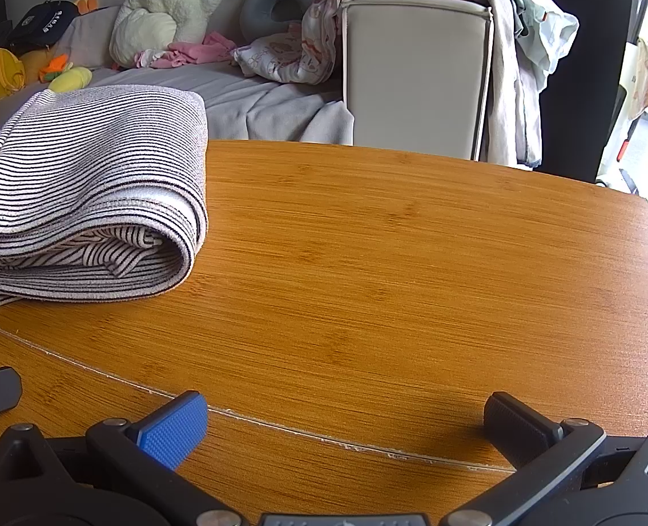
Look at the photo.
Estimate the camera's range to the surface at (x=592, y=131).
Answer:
99.7 cm
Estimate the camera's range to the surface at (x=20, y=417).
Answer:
14.6 cm
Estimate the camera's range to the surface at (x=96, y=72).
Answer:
140.0 cm
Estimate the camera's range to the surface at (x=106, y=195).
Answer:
19.0 cm
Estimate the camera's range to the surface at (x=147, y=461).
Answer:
7.4 cm
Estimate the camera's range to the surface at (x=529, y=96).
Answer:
84.5 cm
